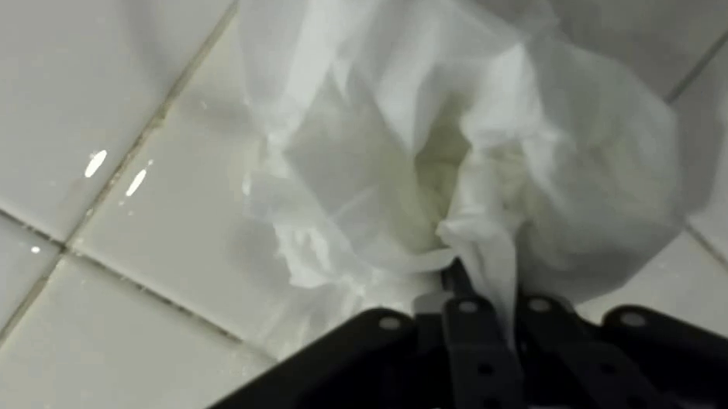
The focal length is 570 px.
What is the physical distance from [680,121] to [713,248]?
0.050 m

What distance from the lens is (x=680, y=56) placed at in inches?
6.49

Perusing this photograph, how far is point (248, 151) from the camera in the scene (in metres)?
0.151

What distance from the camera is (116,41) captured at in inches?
5.33

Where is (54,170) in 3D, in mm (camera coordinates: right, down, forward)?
(-77, -9, 143)

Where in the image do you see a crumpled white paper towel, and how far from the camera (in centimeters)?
[366, 132], 14.3 centimeters

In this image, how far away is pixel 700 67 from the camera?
0.167 meters

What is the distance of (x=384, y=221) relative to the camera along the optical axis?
0.475ft

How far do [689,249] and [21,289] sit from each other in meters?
0.205

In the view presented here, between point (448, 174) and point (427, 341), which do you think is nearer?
point (427, 341)

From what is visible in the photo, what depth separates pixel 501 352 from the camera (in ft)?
0.335

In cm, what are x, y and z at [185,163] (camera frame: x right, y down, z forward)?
(-4.6, -1.1, 14.9)

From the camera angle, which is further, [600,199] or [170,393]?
[170,393]

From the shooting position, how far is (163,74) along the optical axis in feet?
0.459

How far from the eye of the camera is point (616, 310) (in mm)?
125

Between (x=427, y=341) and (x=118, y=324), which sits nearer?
(x=427, y=341)

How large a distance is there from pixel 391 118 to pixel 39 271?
10.1 cm

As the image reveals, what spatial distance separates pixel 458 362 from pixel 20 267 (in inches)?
4.69
